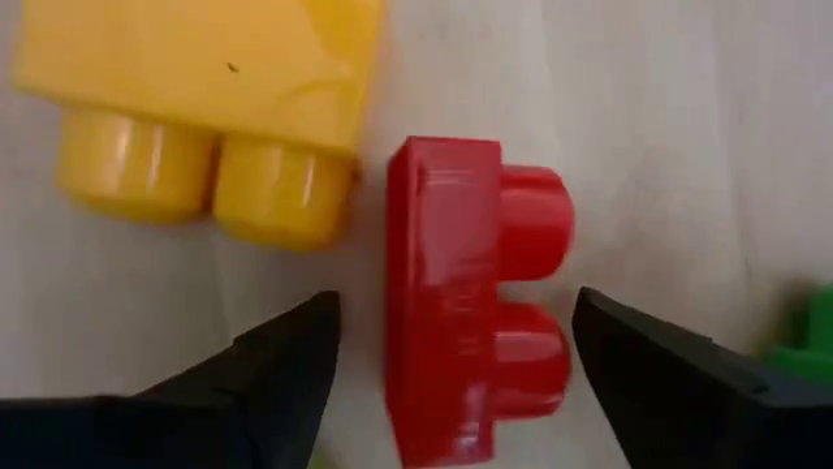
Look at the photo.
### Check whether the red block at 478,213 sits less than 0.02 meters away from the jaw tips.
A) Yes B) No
B

